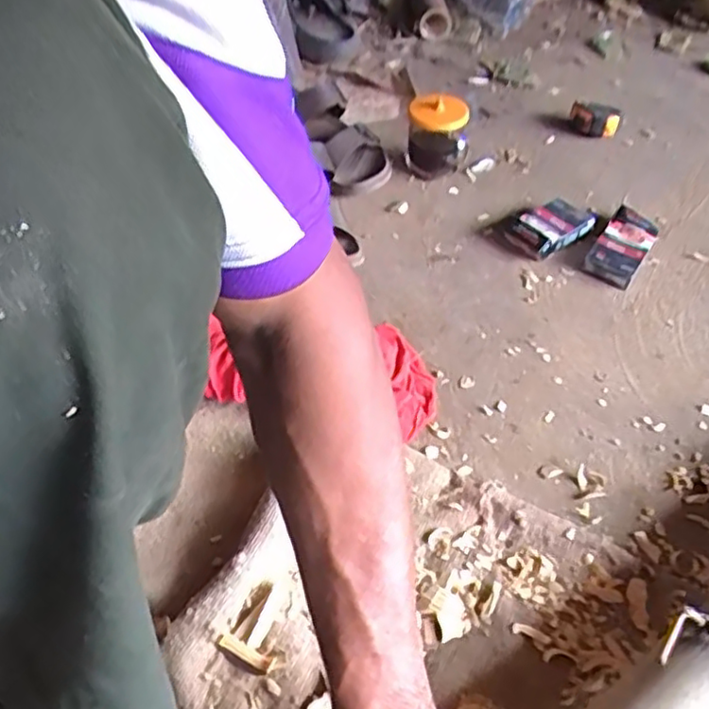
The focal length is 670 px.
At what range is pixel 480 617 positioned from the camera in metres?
0.517

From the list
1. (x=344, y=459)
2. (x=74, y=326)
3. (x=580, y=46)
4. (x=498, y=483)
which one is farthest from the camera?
(x=580, y=46)

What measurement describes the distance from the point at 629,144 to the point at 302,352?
79.4 centimetres

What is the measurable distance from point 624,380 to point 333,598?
1.487 ft

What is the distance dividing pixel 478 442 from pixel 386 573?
0.993 ft

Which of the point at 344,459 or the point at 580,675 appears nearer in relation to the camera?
the point at 344,459

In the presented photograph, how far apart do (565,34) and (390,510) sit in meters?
1.021

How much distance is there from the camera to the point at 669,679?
1.377 ft

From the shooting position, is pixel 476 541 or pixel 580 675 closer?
pixel 580 675

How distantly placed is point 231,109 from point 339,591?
23.8 centimetres

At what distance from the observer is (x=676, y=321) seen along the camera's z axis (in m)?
0.731

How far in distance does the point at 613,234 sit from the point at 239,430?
50.1 cm

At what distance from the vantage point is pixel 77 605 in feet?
0.734

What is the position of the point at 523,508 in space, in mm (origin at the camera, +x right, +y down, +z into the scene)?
(144, 131, 572)

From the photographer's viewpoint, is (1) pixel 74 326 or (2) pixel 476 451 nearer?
(1) pixel 74 326

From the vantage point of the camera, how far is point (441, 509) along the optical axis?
0.577 metres

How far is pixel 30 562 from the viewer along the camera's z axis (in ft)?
0.789

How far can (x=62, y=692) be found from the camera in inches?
11.15

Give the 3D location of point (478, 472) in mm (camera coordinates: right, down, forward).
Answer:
(112, 106, 607)

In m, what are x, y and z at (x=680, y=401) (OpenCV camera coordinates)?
(0.322, 0.046, 0.665)

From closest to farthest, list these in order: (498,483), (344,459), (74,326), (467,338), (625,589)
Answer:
(74,326)
(344,459)
(625,589)
(498,483)
(467,338)

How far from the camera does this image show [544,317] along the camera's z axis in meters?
0.733

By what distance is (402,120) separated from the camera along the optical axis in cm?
93.4
